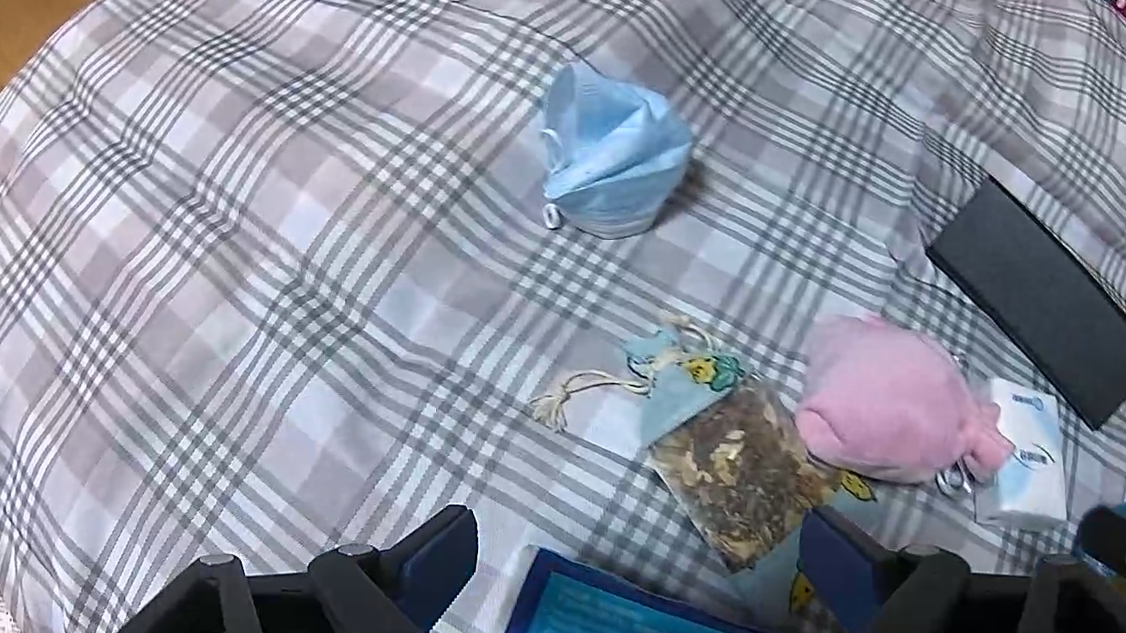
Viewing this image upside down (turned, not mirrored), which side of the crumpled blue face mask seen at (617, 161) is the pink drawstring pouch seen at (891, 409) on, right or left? left
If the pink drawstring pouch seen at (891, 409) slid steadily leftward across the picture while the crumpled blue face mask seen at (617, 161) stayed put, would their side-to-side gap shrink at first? yes
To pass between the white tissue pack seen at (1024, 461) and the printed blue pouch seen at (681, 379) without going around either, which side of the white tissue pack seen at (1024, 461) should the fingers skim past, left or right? left
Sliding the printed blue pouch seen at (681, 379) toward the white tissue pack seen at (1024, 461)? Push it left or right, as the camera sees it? right
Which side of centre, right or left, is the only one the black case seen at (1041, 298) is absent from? left
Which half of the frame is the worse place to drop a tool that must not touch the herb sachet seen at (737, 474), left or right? right
